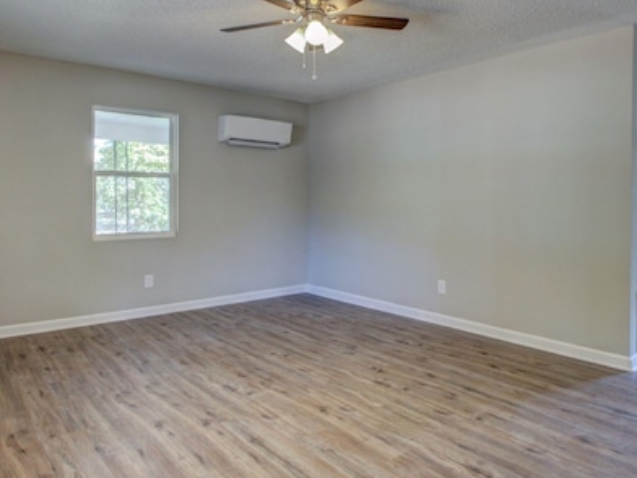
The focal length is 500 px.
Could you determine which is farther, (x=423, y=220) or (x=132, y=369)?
(x=423, y=220)

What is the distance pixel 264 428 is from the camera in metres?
2.75

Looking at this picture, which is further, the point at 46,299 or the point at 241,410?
the point at 46,299

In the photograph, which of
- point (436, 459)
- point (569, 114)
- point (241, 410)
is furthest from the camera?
point (569, 114)

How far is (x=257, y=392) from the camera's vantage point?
3237mm

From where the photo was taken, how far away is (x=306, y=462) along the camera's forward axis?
93.8 inches

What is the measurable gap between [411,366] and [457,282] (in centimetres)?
129

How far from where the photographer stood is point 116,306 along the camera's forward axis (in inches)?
203

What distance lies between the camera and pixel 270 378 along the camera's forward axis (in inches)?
138

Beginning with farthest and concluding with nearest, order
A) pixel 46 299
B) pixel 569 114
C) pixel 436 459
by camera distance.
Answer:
pixel 46 299 → pixel 569 114 → pixel 436 459

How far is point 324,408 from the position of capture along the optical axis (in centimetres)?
297

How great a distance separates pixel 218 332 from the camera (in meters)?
4.69

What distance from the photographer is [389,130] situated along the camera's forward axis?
5303mm

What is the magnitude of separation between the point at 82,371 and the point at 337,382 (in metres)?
1.80

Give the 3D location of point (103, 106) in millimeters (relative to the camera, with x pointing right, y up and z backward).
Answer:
(-2062, 1291, -4914)

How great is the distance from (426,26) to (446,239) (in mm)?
2067

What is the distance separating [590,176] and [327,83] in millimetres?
2894

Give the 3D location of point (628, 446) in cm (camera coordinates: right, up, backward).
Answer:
(153, -102, -239)

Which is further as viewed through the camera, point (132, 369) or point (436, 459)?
point (132, 369)

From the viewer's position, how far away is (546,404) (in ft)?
9.54

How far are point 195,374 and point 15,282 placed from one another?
2.15m

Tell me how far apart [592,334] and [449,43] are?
251cm

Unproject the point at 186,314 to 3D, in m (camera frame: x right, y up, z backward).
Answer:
(-1.36, -0.78, -5.40)
